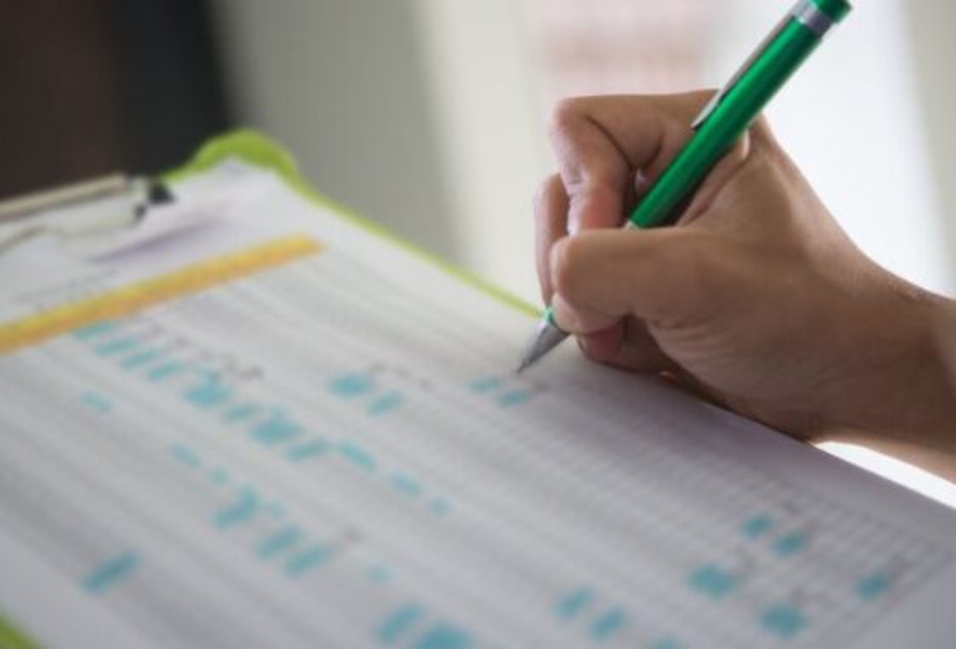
estimated width of the pen barrel ... 0.4 in
depth to the pen barrel ... 20.1 in
